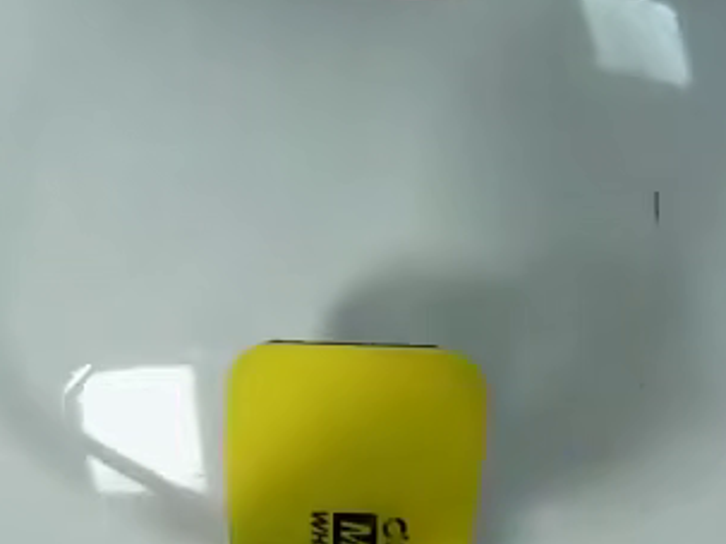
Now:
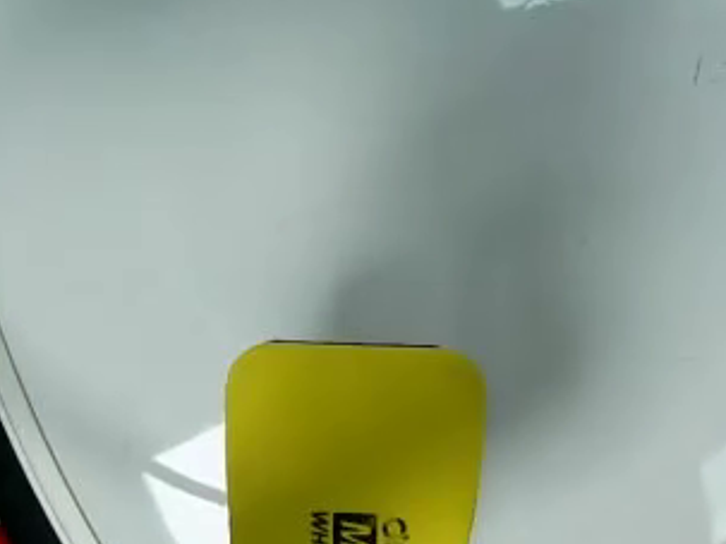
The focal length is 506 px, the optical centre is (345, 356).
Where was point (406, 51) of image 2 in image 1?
out of view
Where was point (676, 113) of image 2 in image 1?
hidden
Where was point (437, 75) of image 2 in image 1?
out of view
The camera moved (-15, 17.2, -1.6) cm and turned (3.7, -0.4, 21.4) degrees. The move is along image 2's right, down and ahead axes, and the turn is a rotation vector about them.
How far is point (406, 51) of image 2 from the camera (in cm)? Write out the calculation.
In image 1: out of view, so can't triangulate
Depth by eye ≈ 16.7 cm
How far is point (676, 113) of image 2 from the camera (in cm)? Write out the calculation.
In image 1: hidden, so can't triangulate
Depth by eye ≈ 17.0 cm
